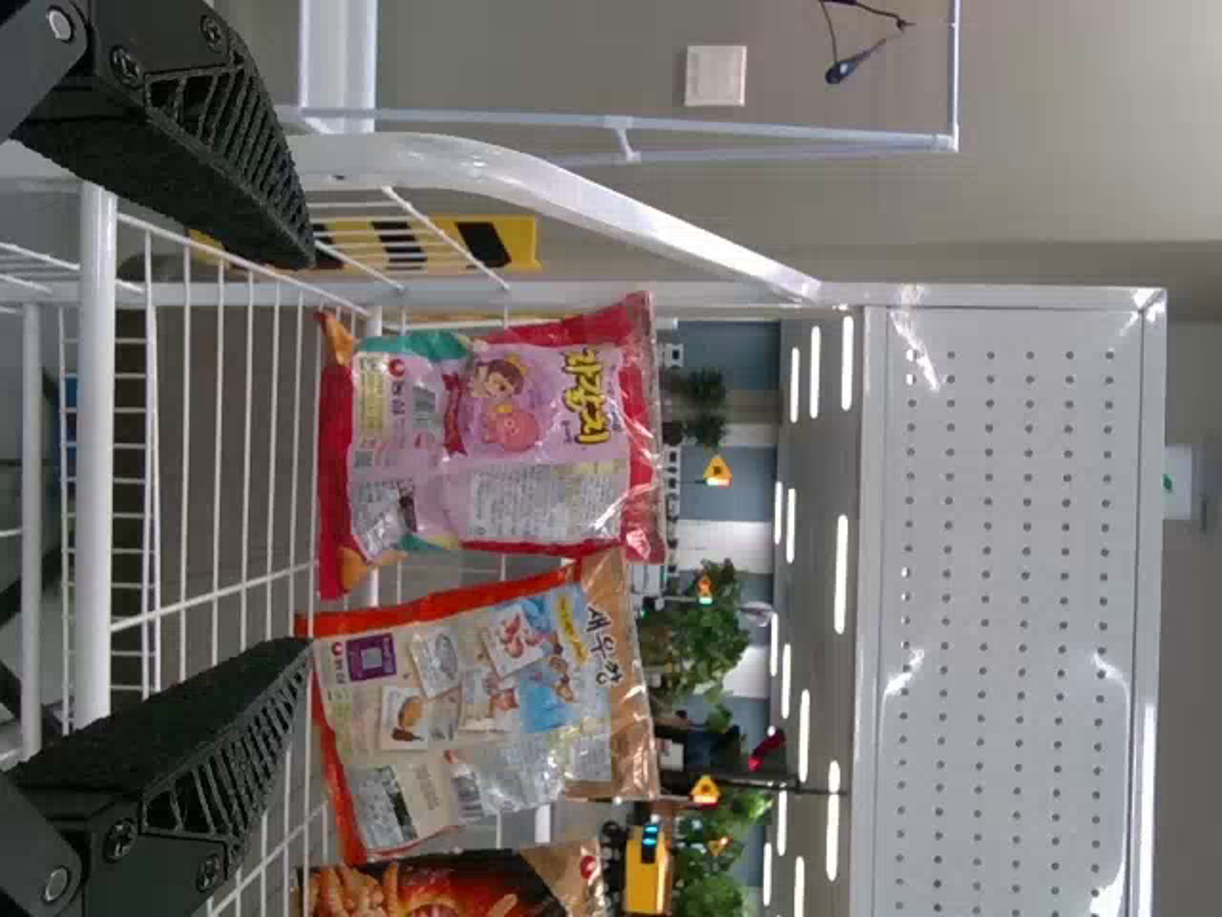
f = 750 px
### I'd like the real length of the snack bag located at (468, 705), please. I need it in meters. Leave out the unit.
0.209

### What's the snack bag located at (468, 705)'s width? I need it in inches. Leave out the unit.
5.8

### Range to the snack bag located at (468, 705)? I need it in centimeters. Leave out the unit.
46.4

